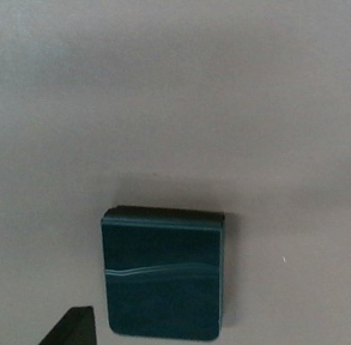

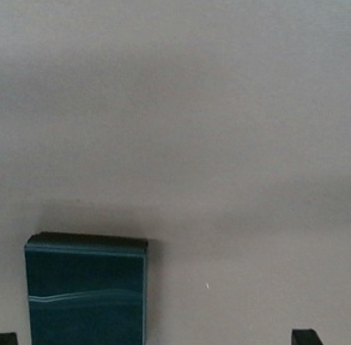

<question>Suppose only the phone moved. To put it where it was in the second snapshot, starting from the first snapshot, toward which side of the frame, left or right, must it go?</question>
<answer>left</answer>
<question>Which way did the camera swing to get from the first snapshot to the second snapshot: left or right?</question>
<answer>right</answer>
